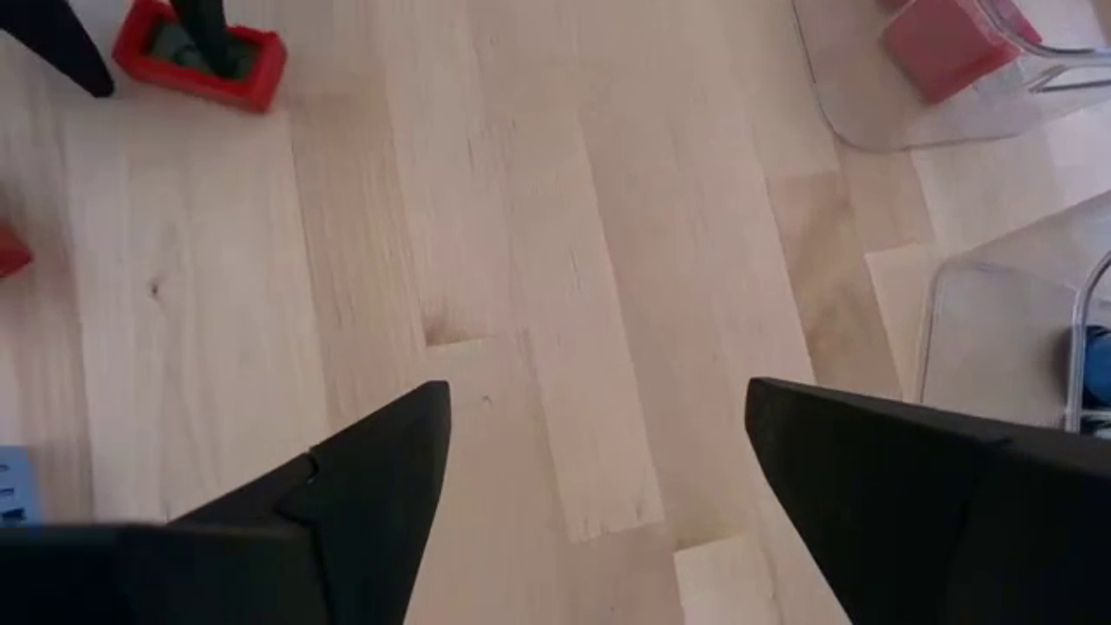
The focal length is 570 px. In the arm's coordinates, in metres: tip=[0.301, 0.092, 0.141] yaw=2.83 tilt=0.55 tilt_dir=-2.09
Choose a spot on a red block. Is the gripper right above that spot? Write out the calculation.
Red block: at (249, 92)
Spot straight below the gripper: (533, 412)
Offset right in the picture ≈ -0.133 m
Offset up in the picture ≈ 0.142 m
Picture right, in the arm's axes = (cos(yaw), sin(yaw)) = (cos(2.83), sin(2.83)) = (-0.952, 0.307)
Picture up, in the arm's axes = (-sin(yaw), cos(yaw)) = (-0.307, -0.952)
Move = offset right · picture right + offset up · picture up = -0.133 · (-0.952, 0.307) + 0.142 · (-0.307, -0.952) = (0.083, -0.176) m
Target = tip + move = (0.301, 0.092) + (0.083, -0.176) = (0.384, -0.084) m
Distance to move = √(0.083² + (-0.176)²) = 0.195 m
Lined up (within 0.02 m)? 0.195 ≥ 0.02, so no
